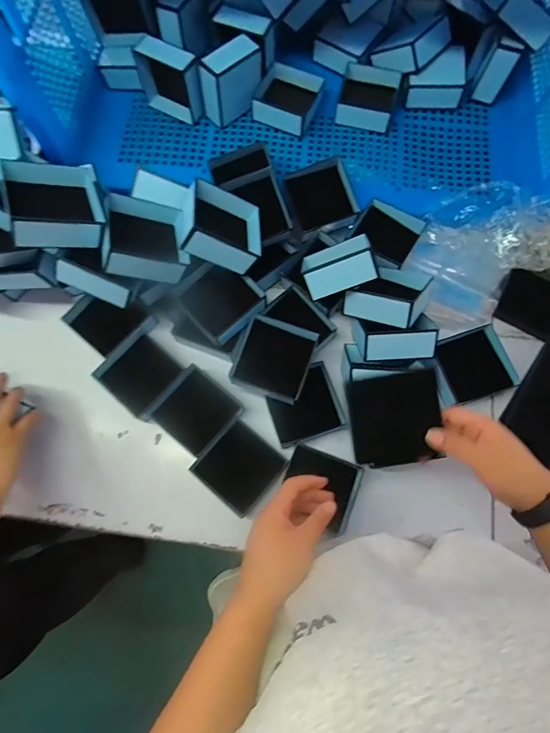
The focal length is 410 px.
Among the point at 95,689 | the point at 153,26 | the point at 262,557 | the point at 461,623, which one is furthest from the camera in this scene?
the point at 95,689

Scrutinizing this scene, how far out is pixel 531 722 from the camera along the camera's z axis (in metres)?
0.189

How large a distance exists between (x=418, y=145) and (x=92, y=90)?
59.7 centimetres

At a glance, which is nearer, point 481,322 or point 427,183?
point 481,322

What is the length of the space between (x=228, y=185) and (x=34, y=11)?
0.341 meters

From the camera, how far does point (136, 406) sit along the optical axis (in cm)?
60.9

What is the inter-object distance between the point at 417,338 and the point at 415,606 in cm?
37.2

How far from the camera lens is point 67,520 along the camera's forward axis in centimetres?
58.0

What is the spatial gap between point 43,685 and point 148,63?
1.722m

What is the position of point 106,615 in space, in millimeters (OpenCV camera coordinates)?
(-588, 869, 1419)

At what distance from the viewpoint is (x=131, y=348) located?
24.15 inches

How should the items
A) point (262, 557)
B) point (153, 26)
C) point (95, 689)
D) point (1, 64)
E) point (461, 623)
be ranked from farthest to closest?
1. point (95, 689)
2. point (153, 26)
3. point (1, 64)
4. point (262, 557)
5. point (461, 623)

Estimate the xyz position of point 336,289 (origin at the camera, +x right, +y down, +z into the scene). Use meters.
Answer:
(0.082, -0.102, 0.542)

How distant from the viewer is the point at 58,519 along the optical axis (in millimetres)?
579

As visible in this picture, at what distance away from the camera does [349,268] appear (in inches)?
20.82

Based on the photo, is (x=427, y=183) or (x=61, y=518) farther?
(x=427, y=183)

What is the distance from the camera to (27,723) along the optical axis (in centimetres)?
124.7

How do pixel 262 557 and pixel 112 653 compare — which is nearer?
pixel 262 557

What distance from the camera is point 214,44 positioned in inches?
29.34

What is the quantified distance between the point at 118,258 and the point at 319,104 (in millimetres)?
490

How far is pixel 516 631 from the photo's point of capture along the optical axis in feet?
0.724

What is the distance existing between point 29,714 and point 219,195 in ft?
5.347

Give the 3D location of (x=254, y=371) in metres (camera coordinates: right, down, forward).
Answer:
(-0.031, 0.007, 0.606)
